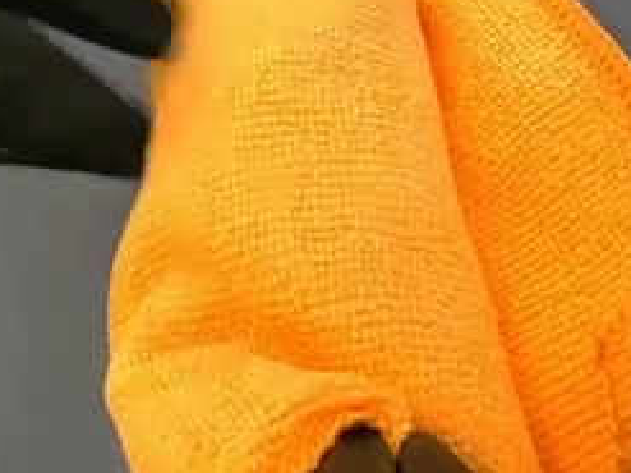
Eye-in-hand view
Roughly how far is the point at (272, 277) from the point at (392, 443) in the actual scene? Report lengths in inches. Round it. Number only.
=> 1
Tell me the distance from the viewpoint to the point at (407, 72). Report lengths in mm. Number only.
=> 141
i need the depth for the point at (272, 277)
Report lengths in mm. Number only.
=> 114
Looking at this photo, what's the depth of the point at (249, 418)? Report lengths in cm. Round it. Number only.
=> 10
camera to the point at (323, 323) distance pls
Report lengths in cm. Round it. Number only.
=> 11
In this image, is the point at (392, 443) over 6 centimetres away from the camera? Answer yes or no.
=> yes
